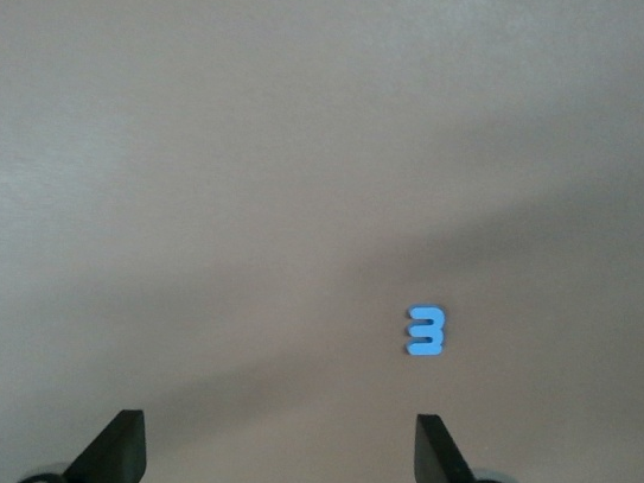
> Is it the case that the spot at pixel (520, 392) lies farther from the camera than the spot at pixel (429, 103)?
yes
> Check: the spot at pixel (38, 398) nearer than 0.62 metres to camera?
yes
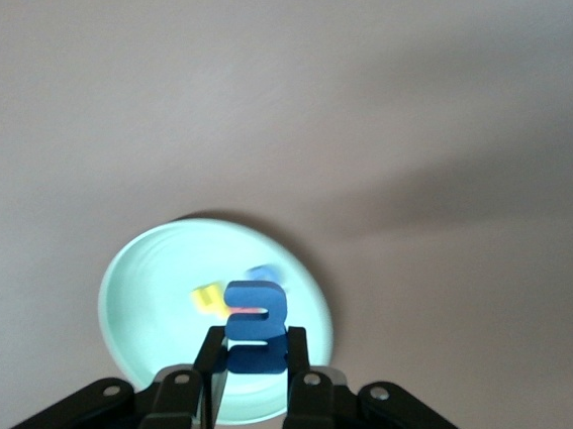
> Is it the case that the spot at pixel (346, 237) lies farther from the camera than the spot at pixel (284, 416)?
no
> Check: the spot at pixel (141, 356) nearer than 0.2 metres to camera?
no
